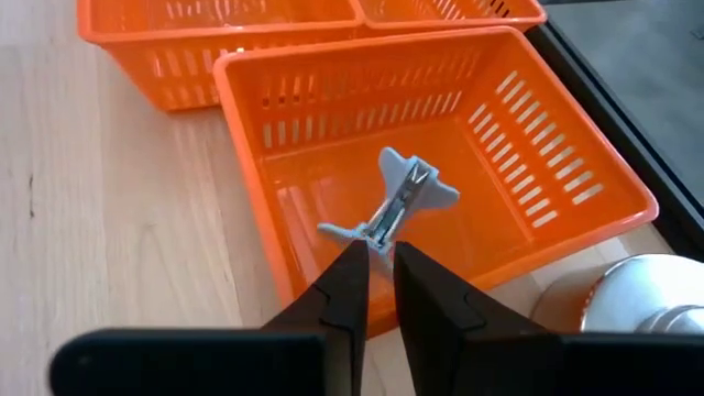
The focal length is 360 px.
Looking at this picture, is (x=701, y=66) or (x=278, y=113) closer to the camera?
(x=278, y=113)

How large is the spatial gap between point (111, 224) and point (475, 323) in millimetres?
156

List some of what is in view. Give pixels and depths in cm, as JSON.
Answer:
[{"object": "small orange basket", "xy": [572, 165], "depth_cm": 16.7}, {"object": "grey staple remover", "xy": [392, 206], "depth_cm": 13.5}]

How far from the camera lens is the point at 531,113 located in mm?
179

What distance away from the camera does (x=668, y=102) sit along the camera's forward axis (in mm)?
1639

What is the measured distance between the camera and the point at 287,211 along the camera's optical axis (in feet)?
0.556

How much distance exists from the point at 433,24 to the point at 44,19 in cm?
21.4

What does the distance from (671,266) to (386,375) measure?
13.3cm

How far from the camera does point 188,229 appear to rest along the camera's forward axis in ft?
0.521

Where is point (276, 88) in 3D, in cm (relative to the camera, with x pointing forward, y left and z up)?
(14.8, 3.1, 4.6)

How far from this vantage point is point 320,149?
189 millimetres

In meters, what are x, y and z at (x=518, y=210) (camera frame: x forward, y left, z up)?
(0.194, -0.092, -0.007)

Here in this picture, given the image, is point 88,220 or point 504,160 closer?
point 88,220

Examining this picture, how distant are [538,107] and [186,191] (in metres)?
0.176

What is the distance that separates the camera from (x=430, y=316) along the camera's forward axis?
0.072 meters

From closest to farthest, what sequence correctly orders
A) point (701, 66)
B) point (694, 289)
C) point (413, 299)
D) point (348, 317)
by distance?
point (348, 317) < point (413, 299) < point (694, 289) < point (701, 66)

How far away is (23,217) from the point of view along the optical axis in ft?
0.484

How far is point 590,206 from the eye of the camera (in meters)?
0.161
